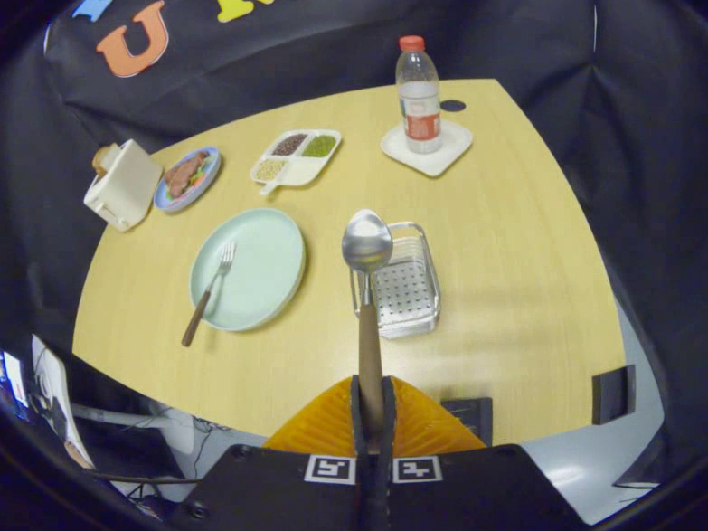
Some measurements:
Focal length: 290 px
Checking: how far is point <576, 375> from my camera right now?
24.2 cm
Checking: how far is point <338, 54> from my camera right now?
61.8 cm
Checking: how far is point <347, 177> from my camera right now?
47.4 cm
